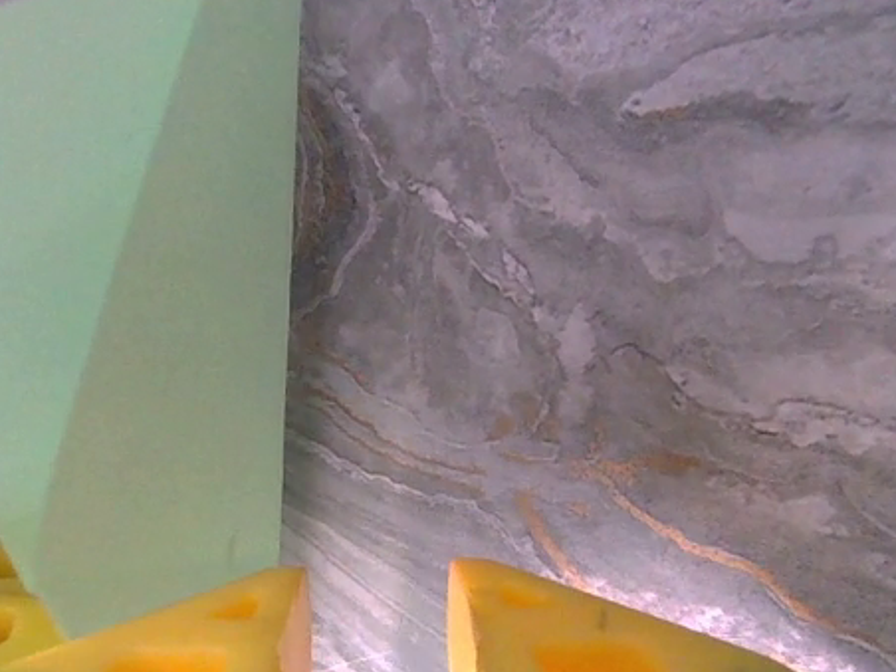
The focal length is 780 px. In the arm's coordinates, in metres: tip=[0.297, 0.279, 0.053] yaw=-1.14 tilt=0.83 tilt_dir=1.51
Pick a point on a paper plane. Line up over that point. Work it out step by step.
Paper plane: at (112, 288)
Where the gripper would land: (543, 519)
Error right in the picture ≈ -0.047 m
Error up in the picture ≈ 0.037 m
Picture right, in the arm's axes = (cos(yaw), sin(yaw)) = (cos(-1.14), sin(-1.14)) = (0.418, -0.909)
Picture up, in the arm's axes = (-sin(yaw), cos(yaw)) = (0.909, 0.418)
Move = error right * picture right + error up * picture up = -0.047 * (0.418, -0.909) + 0.037 * (0.909, 0.418) = (0.014, 0.058) m
Target = tip + move = (0.297, 0.279) + (0.014, 0.058) = (0.311, 0.337) m
Length of the move = sqrt(0.014^2 + 0.058^2) = 0.060 m
Lined up before moving (within 0.02 m)? 0.060 >= 0.02, so no
